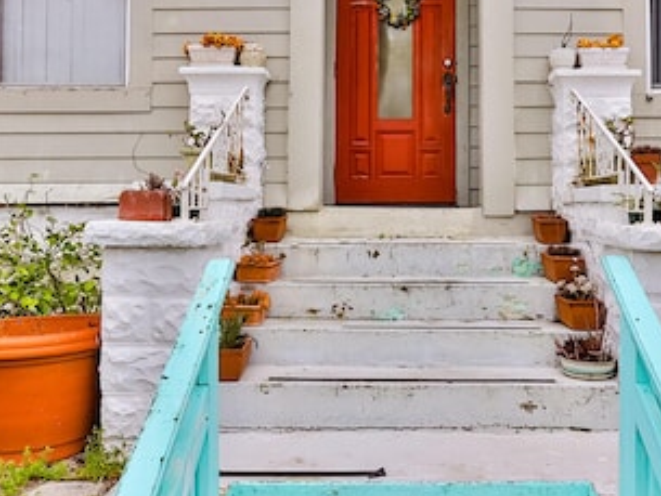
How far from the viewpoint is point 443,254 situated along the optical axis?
175 inches

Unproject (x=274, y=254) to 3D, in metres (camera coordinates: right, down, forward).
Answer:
(-0.31, 0.03, 4.50)

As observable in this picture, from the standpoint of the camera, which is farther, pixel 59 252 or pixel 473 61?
pixel 473 61

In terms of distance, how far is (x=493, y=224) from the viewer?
5150 millimetres

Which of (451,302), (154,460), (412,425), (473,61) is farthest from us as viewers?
(473,61)

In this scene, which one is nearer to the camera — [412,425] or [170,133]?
[412,425]

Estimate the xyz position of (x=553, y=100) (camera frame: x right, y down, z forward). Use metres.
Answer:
(1.46, -0.96, 5.08)

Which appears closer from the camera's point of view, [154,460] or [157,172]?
[154,460]

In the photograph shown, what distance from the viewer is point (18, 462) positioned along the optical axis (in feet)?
11.4

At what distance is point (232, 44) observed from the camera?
501 centimetres

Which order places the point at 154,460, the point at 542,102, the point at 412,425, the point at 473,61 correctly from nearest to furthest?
the point at 154,460
the point at 412,425
the point at 542,102
the point at 473,61

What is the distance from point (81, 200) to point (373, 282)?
2220 millimetres

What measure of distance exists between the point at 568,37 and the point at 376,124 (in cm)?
174

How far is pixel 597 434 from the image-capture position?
3268 millimetres

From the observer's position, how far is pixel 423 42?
6229mm

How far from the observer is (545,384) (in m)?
3.37

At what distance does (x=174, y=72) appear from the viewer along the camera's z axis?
209 inches

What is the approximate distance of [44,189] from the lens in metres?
5.32

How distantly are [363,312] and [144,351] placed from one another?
1.20m

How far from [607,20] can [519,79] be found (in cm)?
71

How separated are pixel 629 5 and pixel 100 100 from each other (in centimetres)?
355

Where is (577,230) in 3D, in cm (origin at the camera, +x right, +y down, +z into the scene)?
(143, -10, 455)

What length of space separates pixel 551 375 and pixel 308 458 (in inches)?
47.2
